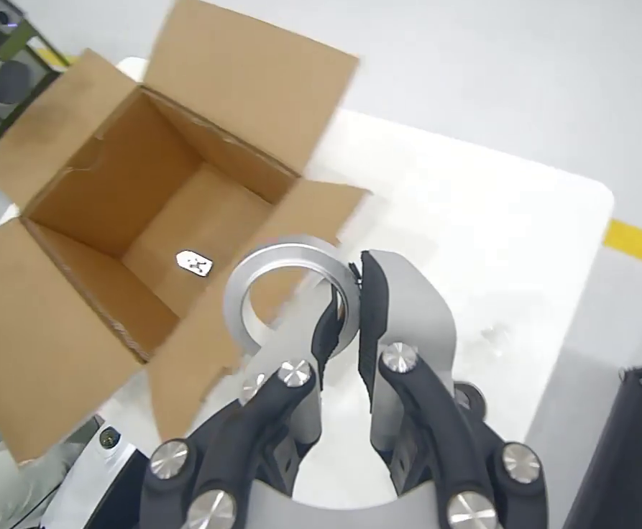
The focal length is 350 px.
Depth to the spot at (576, 486), please.
73.9 cm from the camera.
I need to know which of the spot at (234, 480) and the spot at (238, 148) is farther from the camera.
I'd go with the spot at (238, 148).
the depth at the spot at (517, 517)?
It's 5.6 cm away.
ok so the spot at (507, 489) and the spot at (389, 328), which one is further away from the camera in this shot
the spot at (389, 328)
How much distance separates the camera from the spot at (120, 297)?
42.8 cm from the camera.
